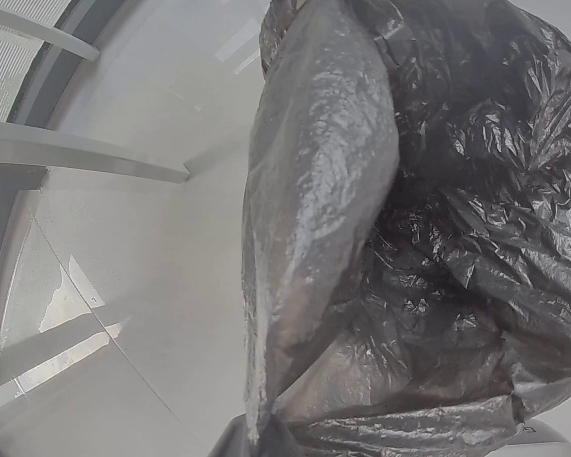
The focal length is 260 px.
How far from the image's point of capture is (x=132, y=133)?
0.44 meters

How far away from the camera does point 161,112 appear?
42.7 cm

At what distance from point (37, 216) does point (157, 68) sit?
49.2 cm

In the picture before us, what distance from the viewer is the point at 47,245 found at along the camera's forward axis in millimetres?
511

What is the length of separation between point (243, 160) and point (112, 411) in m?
0.69

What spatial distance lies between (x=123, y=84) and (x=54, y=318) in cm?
60.6

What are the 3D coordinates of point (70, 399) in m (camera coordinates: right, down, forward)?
(-0.651, 0.498, 0.527)

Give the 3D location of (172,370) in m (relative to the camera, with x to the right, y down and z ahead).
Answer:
(-0.220, 0.277, 0.441)

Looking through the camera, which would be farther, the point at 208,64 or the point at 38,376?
the point at 38,376

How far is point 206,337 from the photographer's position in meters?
0.42

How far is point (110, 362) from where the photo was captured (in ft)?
1.56

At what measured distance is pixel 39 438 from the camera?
616 mm

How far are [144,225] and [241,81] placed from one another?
296 millimetres

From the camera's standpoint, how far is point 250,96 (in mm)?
393

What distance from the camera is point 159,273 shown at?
0.44 meters

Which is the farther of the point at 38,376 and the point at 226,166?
the point at 38,376

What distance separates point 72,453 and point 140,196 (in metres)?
1.05

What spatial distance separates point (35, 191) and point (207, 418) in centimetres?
70.8

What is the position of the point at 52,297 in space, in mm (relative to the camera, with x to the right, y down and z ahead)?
(-608, 157, 514)

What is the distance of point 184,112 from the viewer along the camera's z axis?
418 millimetres
